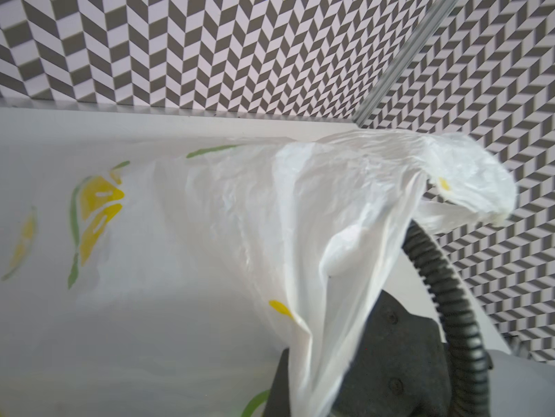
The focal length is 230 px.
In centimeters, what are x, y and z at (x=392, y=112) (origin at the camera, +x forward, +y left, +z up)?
(72.7, -36.0, 27.6)

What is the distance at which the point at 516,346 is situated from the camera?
1.747 feet

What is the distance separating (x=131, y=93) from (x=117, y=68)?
38 mm

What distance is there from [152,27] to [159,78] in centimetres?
6.8

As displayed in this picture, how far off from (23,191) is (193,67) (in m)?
0.29

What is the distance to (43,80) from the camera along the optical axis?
334 millimetres

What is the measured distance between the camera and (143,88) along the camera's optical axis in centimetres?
40.0

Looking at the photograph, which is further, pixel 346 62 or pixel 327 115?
pixel 327 115

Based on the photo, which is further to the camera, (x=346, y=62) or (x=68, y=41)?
(x=346, y=62)

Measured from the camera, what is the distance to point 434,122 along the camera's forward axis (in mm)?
637

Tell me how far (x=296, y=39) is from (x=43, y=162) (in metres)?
0.45

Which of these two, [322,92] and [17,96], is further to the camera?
[322,92]

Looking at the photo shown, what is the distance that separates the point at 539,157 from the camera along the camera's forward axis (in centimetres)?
48.0

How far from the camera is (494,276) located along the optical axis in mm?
553

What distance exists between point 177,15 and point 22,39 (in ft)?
0.60

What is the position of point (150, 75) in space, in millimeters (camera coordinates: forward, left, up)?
(391, 204, 199)

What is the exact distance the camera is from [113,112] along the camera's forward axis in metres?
0.39

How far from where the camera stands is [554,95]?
0.46m

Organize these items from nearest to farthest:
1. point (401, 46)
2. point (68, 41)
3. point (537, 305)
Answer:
point (68, 41) → point (537, 305) → point (401, 46)

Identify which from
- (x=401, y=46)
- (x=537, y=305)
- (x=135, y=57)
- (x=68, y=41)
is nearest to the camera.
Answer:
(x=68, y=41)

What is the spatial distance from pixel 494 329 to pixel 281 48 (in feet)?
2.58

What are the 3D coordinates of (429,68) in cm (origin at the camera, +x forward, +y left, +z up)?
(63.4, -41.0, 35.2)

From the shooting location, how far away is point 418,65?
65.7 cm
